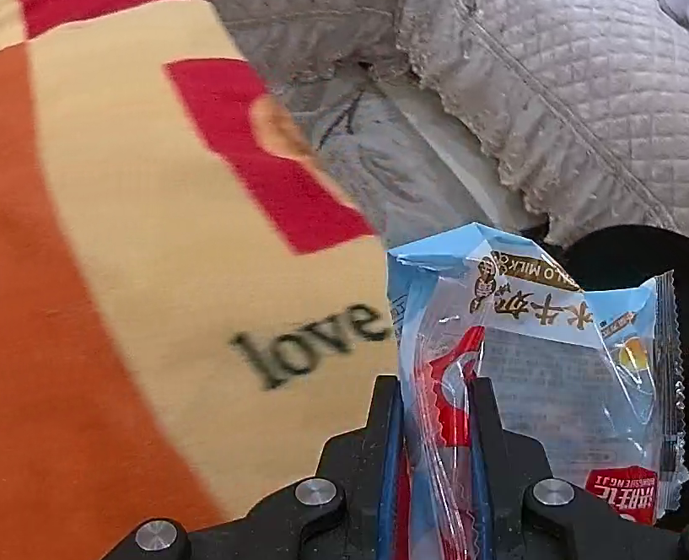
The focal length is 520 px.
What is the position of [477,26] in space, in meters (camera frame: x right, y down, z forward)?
(0.234, -0.474, 0.864)

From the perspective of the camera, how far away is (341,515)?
0.253ft

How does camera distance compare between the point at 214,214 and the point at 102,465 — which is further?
the point at 214,214

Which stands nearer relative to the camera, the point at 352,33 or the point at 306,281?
the point at 306,281

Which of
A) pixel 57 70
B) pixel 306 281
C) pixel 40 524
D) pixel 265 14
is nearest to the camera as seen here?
pixel 40 524

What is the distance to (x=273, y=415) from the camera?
174mm

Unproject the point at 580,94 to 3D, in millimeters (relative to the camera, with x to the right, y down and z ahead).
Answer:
(351, -285, 696)

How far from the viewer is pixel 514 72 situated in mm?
816

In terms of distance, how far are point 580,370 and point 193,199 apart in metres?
0.171

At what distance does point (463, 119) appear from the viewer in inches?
38.82

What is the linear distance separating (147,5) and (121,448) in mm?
312

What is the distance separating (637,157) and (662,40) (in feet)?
0.662

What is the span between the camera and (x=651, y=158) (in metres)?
0.604

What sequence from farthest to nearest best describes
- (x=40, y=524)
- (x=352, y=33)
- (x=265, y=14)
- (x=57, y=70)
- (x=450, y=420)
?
(x=352, y=33), (x=265, y=14), (x=57, y=70), (x=40, y=524), (x=450, y=420)

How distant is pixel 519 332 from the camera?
4.83 inches

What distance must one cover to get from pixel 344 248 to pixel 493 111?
78.5 cm

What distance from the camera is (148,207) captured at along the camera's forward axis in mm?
216

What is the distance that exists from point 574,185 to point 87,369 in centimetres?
75.7

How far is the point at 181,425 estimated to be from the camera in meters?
0.166

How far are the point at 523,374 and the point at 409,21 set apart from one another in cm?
104.7

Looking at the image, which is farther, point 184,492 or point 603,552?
point 184,492

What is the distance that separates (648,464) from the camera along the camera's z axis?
0.393ft

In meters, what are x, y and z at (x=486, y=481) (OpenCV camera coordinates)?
(0.023, 0.035, 0.082)
